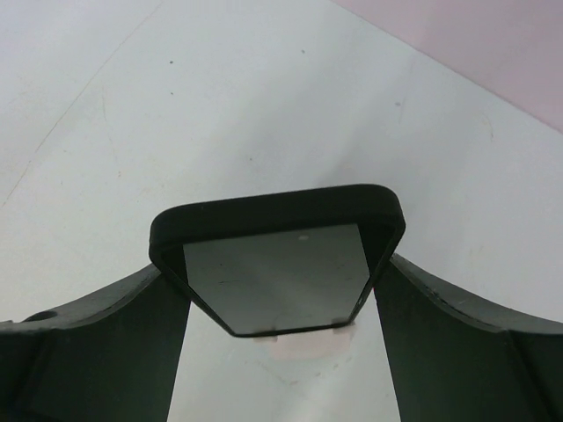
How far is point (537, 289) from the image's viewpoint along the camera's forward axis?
0.27 m

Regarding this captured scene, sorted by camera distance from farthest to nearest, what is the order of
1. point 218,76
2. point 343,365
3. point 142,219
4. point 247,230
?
point 218,76 → point 142,219 → point 343,365 → point 247,230

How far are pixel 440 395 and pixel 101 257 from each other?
27.7cm

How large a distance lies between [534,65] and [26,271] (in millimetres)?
452

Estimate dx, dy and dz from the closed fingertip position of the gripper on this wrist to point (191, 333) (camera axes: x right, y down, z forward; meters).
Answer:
(-0.073, 0.078, 0.120)

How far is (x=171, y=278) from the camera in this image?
11.0 cm

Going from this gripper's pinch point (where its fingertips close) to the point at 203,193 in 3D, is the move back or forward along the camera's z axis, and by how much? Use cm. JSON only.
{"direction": "forward", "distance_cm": 14.3}

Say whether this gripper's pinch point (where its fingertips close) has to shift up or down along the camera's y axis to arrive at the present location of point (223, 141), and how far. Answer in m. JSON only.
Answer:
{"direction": "up", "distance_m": 0.080}

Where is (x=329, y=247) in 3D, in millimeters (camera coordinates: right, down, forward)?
(13, 10, 101)

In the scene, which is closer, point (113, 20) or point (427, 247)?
point (427, 247)

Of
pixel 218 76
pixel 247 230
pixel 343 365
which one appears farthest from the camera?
pixel 218 76

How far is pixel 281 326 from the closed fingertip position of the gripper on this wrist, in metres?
0.07

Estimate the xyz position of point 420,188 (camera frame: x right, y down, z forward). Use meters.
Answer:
(0.115, -0.022, 0.292)

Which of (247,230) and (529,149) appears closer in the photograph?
(247,230)

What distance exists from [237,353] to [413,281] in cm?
20.4

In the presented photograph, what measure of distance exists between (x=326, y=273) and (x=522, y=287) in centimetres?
23.5

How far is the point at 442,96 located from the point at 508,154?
7.7 centimetres

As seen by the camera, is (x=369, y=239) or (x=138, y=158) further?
(x=138, y=158)

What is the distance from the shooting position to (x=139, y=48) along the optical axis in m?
0.32

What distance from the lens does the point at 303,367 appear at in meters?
0.26

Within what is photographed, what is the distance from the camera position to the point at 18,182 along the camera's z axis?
29.7 cm

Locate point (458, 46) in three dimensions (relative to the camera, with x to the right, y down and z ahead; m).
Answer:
(0.151, -0.146, 0.296)

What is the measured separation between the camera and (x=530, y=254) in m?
0.28

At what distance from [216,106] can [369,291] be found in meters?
0.23

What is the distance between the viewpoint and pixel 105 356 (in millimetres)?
74

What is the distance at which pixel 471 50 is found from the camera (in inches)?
11.53

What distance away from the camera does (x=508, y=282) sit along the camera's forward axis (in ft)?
0.90
